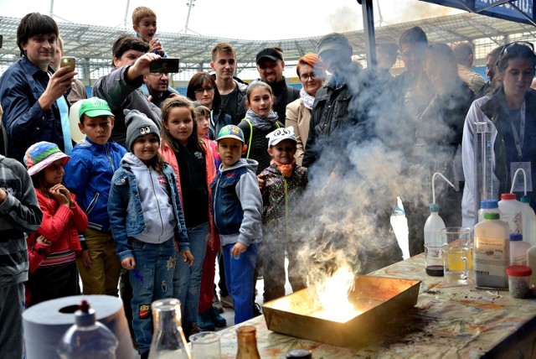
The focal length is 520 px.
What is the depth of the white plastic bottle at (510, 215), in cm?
231.4
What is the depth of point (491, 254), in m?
2.07
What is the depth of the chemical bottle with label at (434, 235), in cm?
248.8
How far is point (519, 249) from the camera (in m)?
2.13
